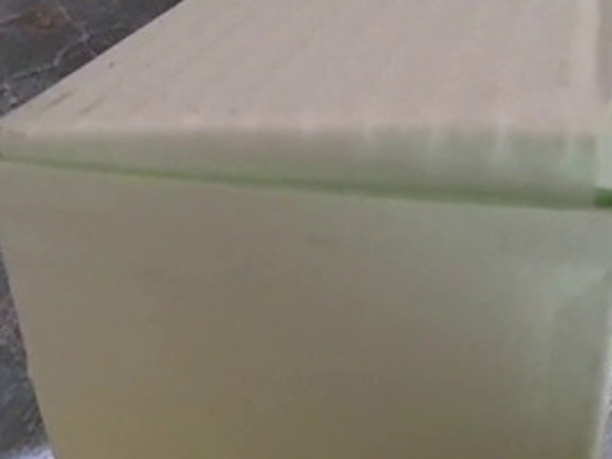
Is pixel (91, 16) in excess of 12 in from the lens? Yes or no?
no
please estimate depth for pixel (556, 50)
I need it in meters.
0.061 m
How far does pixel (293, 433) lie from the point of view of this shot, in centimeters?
6.1 cm
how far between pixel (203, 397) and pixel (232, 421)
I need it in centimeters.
0.3 cm
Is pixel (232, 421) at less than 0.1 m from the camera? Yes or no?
yes
